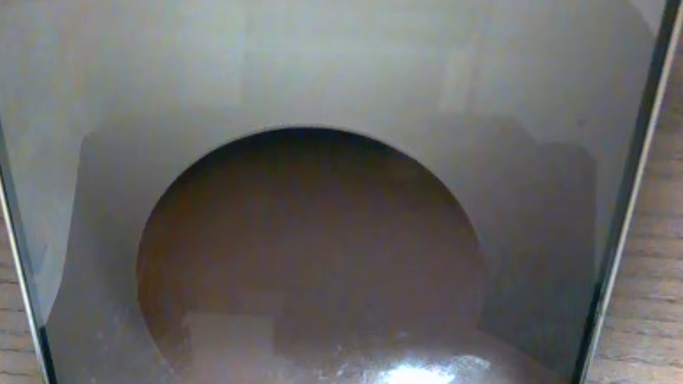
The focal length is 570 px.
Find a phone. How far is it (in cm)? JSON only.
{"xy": [323, 99], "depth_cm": 6.7}
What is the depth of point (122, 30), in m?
0.065
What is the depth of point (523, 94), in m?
0.067
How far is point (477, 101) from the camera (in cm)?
6.7
